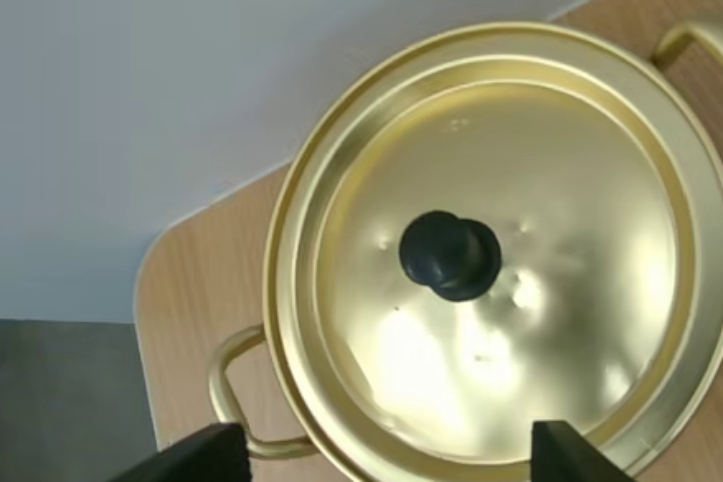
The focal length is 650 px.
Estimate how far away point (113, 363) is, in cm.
136.4
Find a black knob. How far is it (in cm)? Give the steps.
Pixel: (449, 255)
Edges: (403, 231), (496, 278)
Apparent span = sqrt((496 - 403)^2 + (278 - 231)^2) = 104 px
Actual span ≈ 3.4 cm
Distance from the camera = focal length * actual span / apparent span = 650 * 3.4 / 104 = 21.2 cm
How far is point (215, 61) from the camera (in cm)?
25.3
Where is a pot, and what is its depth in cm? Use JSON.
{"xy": [713, 329], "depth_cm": 18.6}
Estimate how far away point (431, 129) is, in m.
0.23
